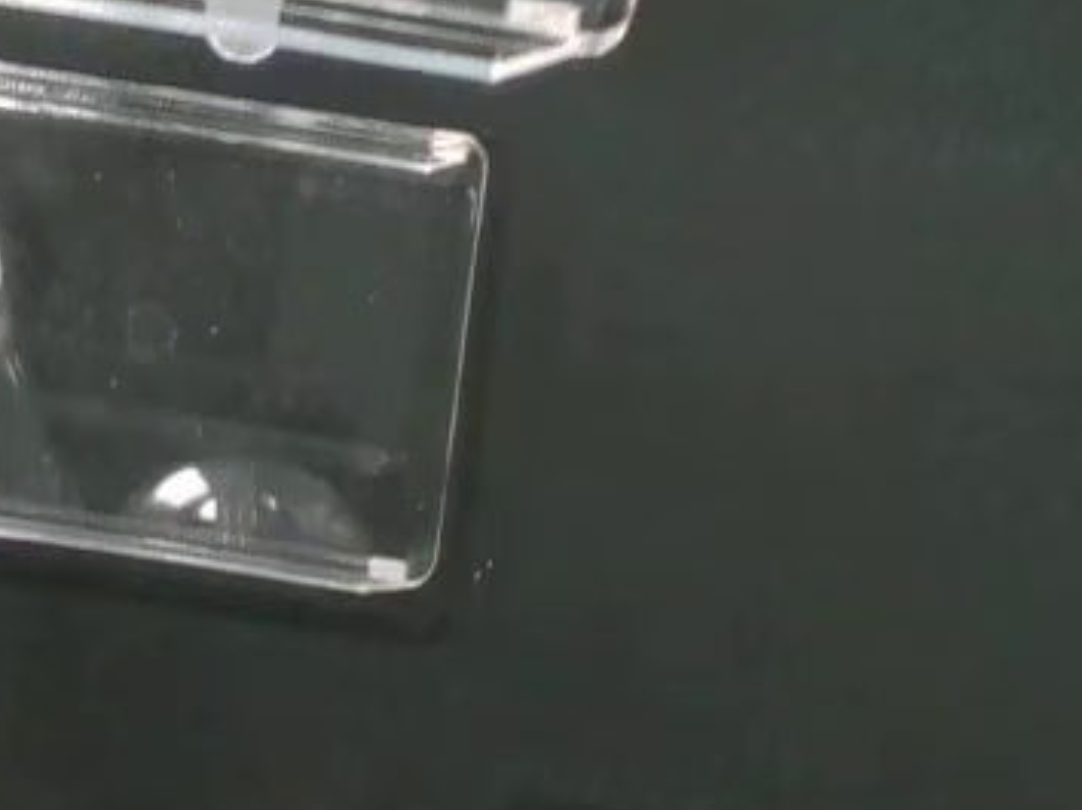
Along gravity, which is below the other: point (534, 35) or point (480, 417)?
point (480, 417)

